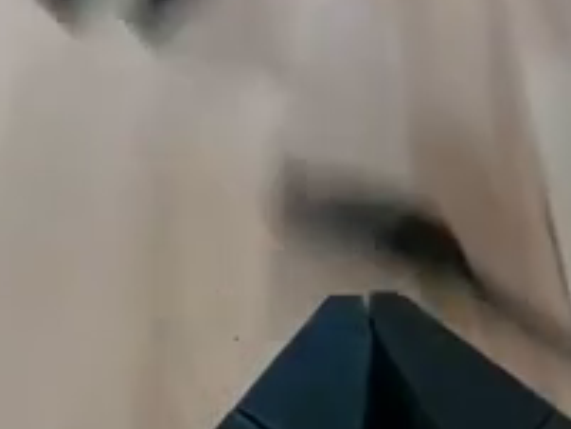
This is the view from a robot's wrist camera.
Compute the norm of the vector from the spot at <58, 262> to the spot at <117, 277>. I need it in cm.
Roughly 1.7 centimetres
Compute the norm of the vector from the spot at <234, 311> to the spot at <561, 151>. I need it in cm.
Roughly 13.0 centimetres
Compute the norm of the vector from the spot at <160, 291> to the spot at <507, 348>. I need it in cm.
Roughly 9.5 centimetres
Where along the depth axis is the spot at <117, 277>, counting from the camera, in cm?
Roughly 25.5 centimetres
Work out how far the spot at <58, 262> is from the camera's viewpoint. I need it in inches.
Roughly 10.1 inches
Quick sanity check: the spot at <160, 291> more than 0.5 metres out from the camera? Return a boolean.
False
